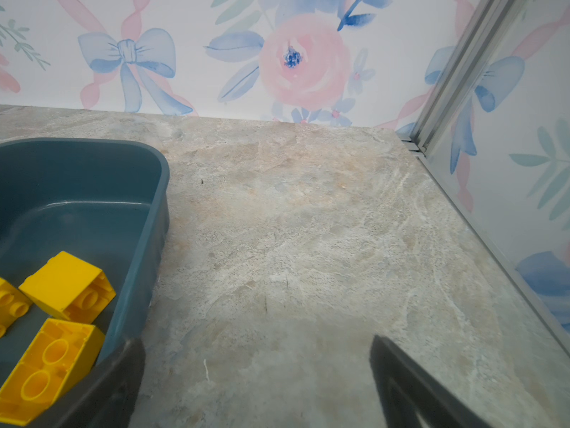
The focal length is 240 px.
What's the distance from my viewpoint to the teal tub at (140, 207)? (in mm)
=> It's about 230 millimeters away.
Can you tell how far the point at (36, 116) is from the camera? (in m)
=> 0.325 meters.
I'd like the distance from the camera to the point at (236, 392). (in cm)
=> Looks like 15.3 centimeters.
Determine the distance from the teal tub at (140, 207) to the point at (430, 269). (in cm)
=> It comes to 29.2 centimeters.
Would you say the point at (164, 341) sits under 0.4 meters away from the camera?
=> yes
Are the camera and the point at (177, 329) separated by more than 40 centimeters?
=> no
